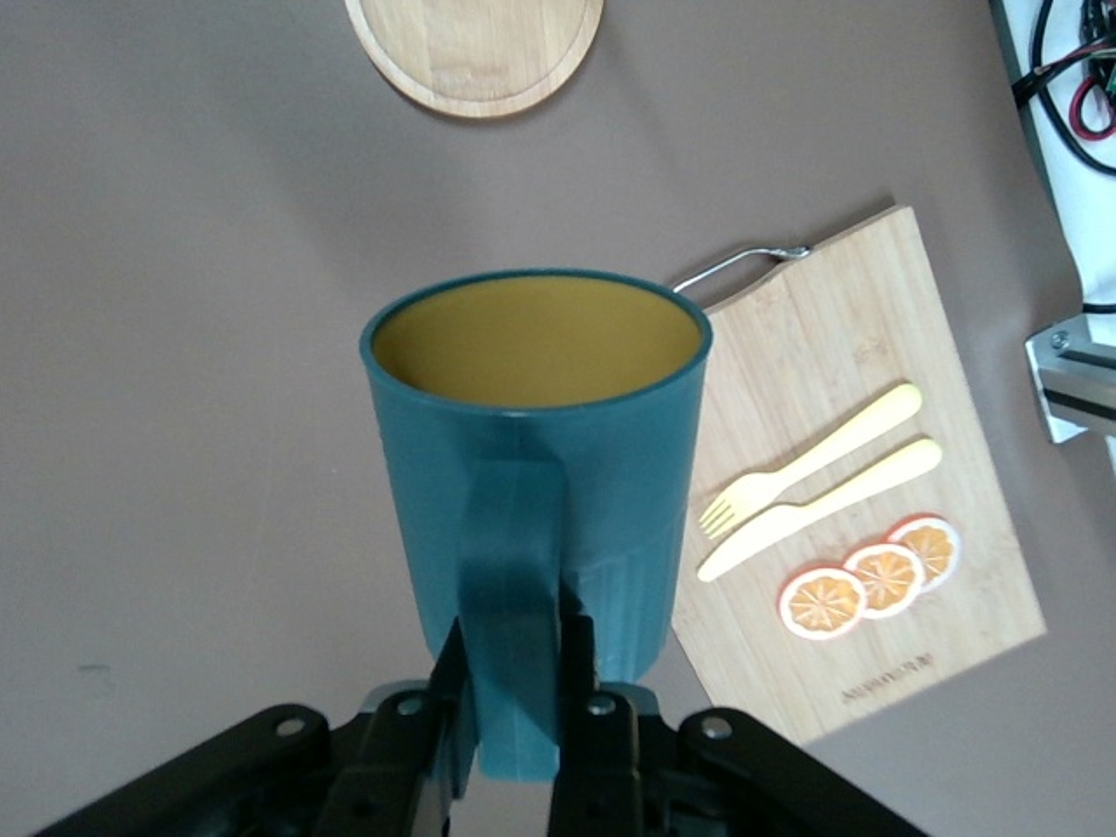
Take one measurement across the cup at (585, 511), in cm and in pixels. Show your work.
Real size ≈ 6.7 cm
Endpoints: (405, 551), (687, 489)
Size in the image = √((687 − 405)² + (551 − 489)²) = 289 px
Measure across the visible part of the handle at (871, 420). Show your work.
Real size ≈ 9.9 cm
Endpoints: (783, 475), (920, 391)
Size in the image = √((920 − 783)² + (475 − 391)²) = 161 px
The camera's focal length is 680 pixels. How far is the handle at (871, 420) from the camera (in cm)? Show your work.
Distance = focal length × real size / size in the image = 680 × 9.9 / 161 = 41.8 cm
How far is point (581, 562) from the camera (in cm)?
14.2
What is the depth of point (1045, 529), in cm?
47.8
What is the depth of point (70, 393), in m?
0.400
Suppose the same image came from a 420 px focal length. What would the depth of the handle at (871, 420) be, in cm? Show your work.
Distance = focal length × real size / size in the image = 420 × 9.9 / 161 = 25.8 cm
